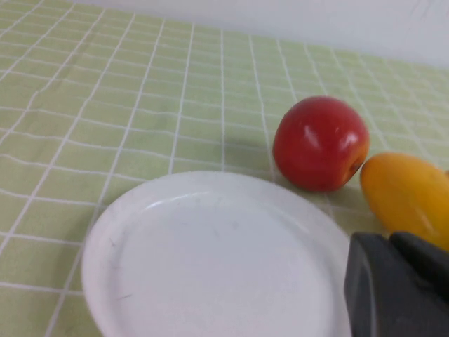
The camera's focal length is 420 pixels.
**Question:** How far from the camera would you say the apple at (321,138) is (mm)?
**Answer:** Approximately 346 mm.

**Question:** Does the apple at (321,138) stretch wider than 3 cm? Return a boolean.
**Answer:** true

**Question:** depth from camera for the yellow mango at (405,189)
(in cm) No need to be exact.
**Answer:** Looks like 33 cm.

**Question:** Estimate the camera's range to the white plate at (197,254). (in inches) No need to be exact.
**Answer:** I'd estimate 12 in.

